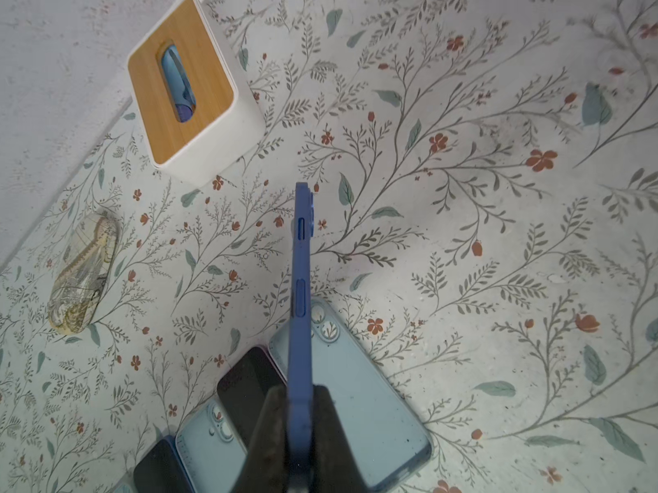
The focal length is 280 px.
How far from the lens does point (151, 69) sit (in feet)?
1.008

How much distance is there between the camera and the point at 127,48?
39.4 cm

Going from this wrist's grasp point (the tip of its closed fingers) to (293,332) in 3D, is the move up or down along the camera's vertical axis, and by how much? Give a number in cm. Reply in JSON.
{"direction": "up", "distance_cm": 2.4}

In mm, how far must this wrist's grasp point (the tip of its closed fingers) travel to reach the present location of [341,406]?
174

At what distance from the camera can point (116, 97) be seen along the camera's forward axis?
1.379 ft

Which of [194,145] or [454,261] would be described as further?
[194,145]

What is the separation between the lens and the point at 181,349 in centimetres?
30.7

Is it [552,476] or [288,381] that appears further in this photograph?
[552,476]

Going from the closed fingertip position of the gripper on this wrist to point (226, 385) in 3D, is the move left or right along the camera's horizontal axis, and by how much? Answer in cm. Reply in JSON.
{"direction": "left", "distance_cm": 9.4}

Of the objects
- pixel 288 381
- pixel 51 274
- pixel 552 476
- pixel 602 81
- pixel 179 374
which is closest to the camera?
pixel 288 381

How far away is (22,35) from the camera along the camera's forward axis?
31.0 centimetres

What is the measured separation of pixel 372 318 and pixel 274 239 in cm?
12.5

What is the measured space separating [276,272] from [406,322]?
0.437 ft

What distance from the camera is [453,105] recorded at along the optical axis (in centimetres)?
26.2

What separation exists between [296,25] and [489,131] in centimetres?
24.6

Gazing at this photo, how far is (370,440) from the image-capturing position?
0.774 feet

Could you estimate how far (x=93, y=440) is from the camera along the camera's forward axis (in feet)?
1.066

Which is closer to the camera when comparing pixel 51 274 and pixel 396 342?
pixel 396 342

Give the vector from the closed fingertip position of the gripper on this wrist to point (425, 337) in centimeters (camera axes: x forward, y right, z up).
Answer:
(14.5, 9.0, -2.0)

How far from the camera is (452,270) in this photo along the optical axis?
24.2 centimetres

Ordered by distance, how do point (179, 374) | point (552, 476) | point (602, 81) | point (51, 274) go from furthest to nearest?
point (51, 274) → point (179, 374) → point (602, 81) → point (552, 476)

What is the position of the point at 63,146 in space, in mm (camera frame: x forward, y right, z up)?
(419, -450, 160)

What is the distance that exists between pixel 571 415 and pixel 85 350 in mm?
524

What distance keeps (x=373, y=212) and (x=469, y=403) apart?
0.532 feet

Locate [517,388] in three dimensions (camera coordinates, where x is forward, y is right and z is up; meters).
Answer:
(0.219, 0.135, -0.096)

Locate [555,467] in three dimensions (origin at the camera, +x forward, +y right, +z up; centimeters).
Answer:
(20.7, 15.1, -14.0)

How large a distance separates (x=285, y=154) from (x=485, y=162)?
19.1cm
